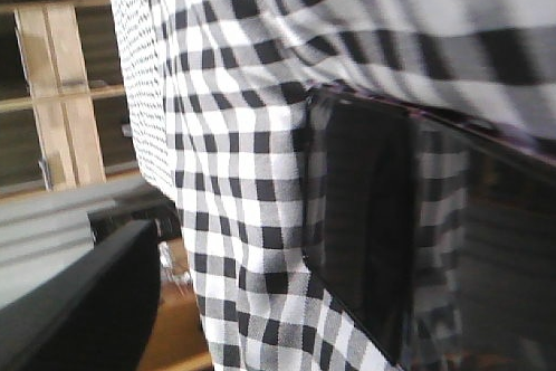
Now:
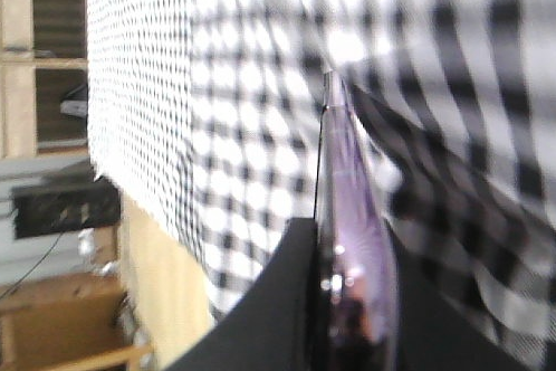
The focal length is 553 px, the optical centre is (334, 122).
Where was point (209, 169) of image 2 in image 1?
[176, 148]
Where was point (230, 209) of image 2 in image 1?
[198, 186]
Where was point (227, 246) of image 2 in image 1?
[199, 226]
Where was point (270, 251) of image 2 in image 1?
[238, 224]
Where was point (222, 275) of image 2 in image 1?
[200, 257]
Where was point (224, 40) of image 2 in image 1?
[166, 6]
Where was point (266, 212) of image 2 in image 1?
[228, 182]
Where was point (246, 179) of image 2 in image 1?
[206, 150]
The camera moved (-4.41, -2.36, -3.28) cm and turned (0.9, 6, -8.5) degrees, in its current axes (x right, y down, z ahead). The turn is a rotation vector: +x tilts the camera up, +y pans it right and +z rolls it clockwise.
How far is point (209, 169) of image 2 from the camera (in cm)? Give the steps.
Same point in image 1: (176, 148)
Lens distortion: small
Corrected for the turn = (176, 148) rotated by (-0.9, -6, 8.5) degrees = (108, 129)
Disparity in x = 108 - 209 = -101 px
Pixels from centre = 108 - 334 = -226 px
Depth = (focal length * move right - pixels from centre * move ahead) / disparity = (553 * (-4.41) - (-226) * (-3.28)) / (-101) = (-2438.73 - 741.28) / (-101) = -3180.01 / (-101) = 31.5 cm
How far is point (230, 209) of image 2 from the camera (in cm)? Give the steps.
Same point in image 1: (198, 186)
Lens distortion: small
Corrected for the turn = (198, 186) rotated by (-0.9, -6, 8.5) degrees = (126, 171)
Disparity in x = 126 - 230 = -104 px
Pixels from centre = 126 - 334 = -208 px
Depth = (focal length * move right - pixels from centre * move ahead) / disparity = (553 * (-4.41) - (-208) * (-3.28)) / (-104) = (-2438.73 - 682.24) / (-104) = -3120.97 / (-104) = 30.0 cm
